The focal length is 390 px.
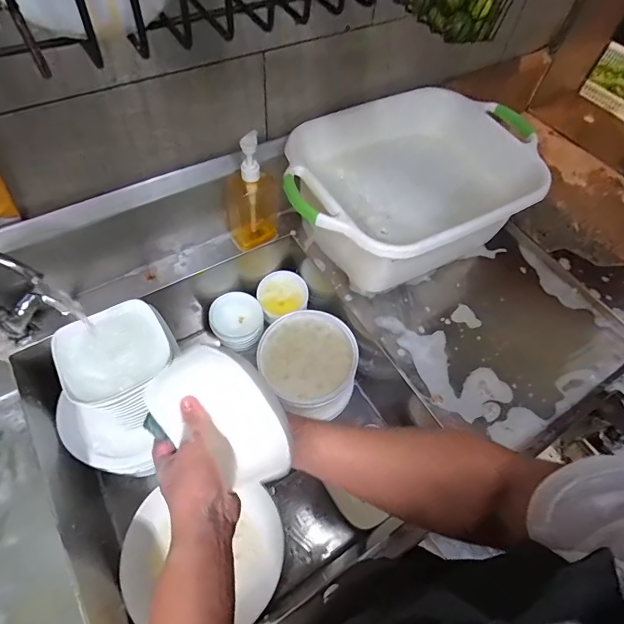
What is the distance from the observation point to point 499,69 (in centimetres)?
97.3

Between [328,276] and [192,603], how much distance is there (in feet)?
1.836

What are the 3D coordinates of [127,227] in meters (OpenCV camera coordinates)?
(-0.337, -0.154, 0.715)

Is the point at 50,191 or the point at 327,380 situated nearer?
the point at 50,191

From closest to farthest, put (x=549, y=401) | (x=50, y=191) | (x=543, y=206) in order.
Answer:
1. (x=50, y=191)
2. (x=549, y=401)
3. (x=543, y=206)

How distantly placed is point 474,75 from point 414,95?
1.275 feet

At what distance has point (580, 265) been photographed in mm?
782

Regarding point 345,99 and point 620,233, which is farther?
point 620,233

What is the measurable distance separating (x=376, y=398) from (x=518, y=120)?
1.995 ft

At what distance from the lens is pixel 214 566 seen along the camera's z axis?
34.8cm

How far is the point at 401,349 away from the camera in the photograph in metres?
0.685

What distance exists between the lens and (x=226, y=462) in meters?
0.430

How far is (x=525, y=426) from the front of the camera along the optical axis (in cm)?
62.7

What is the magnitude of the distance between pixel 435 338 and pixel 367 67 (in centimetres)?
50.6

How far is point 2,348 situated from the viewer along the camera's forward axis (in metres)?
0.653

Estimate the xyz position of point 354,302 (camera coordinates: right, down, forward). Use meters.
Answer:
(0.078, -0.017, 0.722)

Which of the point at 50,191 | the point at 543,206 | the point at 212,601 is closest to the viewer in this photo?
the point at 212,601

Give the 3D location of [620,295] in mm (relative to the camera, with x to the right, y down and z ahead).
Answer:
(594, -32, 755)

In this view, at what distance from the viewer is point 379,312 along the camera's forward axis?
0.727 meters

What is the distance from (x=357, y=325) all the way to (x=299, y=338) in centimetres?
11.2

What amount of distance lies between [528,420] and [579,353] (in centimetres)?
18.5

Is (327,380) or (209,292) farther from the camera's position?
(209,292)

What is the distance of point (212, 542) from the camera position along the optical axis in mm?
358
